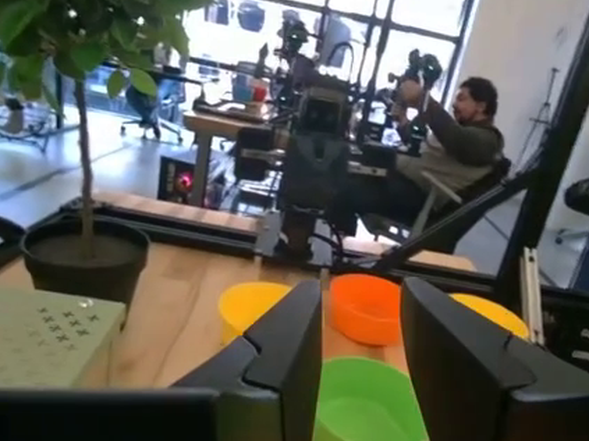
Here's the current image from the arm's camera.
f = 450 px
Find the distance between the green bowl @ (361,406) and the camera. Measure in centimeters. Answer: 45.1 centimeters
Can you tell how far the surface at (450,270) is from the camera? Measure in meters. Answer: 0.789 meters
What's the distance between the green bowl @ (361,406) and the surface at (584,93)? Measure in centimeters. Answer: 53.9 centimeters
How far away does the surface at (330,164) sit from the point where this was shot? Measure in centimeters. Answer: 52.2 centimeters
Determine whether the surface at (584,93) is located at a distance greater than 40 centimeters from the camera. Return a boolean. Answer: true
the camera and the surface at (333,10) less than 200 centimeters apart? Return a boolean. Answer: false
